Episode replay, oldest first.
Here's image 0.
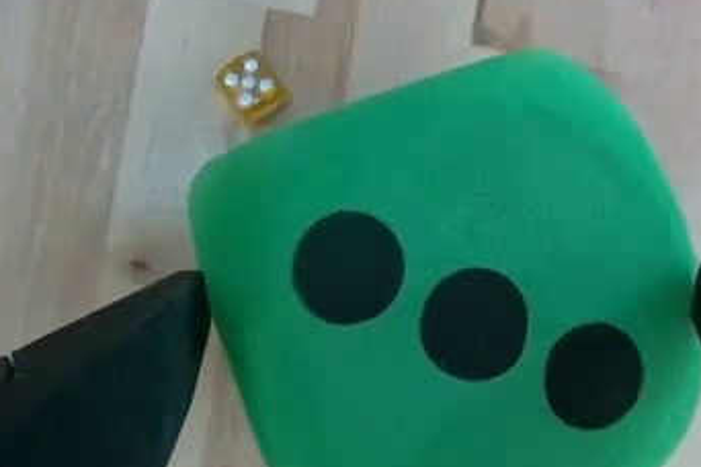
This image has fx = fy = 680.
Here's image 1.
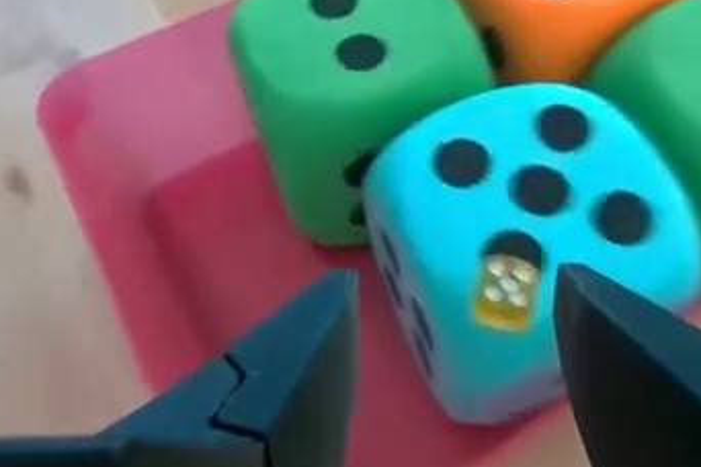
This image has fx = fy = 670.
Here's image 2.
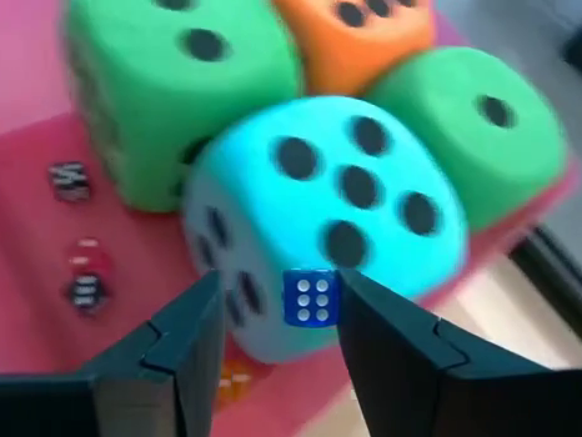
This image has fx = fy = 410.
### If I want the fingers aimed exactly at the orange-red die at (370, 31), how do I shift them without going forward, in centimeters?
4.1 cm right, 7.1 cm up

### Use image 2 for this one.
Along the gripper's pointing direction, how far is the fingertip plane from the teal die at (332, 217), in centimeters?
2.5 cm

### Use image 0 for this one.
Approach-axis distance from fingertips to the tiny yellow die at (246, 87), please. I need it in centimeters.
7.1 cm

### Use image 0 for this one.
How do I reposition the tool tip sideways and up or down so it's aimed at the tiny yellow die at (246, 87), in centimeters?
5.0 cm left, 2.1 cm up

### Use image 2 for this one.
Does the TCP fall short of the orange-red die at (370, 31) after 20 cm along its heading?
no

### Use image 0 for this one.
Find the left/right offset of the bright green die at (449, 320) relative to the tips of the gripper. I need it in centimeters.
0.4 cm left

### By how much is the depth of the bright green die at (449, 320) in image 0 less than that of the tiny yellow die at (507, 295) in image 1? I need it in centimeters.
6.6 cm

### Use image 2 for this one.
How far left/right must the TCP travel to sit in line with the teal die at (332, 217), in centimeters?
1.6 cm right

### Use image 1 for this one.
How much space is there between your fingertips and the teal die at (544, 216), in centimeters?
7.7 cm

